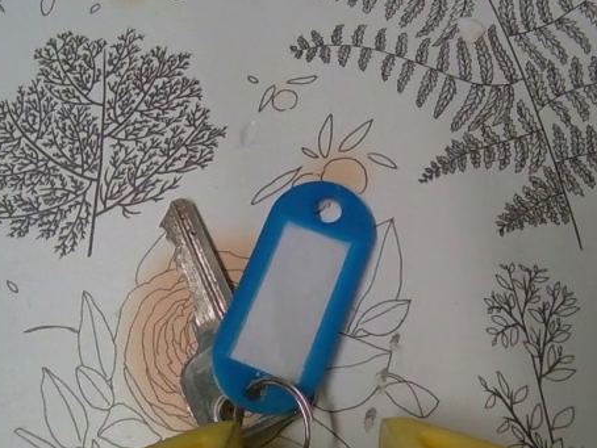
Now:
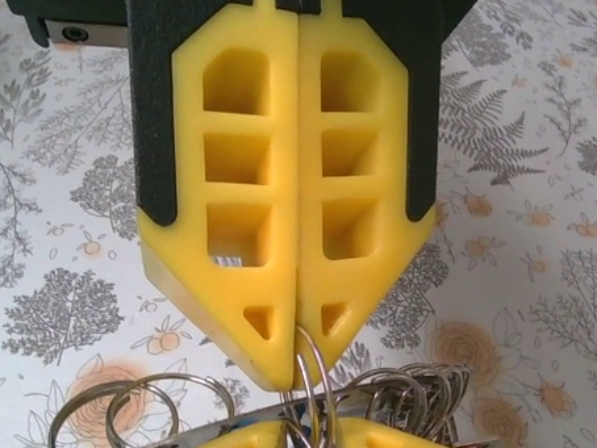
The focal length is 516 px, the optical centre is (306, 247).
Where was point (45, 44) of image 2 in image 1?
moved
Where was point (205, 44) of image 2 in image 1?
moved
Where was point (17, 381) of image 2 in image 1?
[7, 299]
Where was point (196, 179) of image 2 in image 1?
moved
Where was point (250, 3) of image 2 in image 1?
moved
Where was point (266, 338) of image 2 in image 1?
moved
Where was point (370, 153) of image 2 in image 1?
moved
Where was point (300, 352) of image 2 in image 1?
moved
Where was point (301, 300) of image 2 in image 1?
moved
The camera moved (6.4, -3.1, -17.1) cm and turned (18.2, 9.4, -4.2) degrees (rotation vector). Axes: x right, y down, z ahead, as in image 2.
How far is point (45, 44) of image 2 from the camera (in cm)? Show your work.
In image 1: it moved, so can't triangulate
Depth by eye ≈ 11.6 cm
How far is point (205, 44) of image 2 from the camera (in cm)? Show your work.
In image 1: it moved, so can't triangulate
Depth by eye ≈ 7.9 cm
